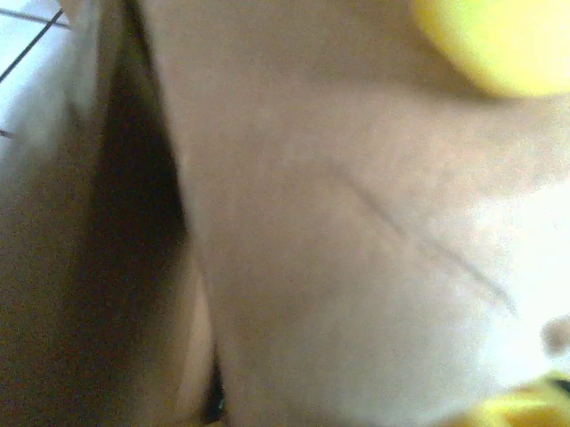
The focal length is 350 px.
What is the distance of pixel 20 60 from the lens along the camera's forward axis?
0.799 ft
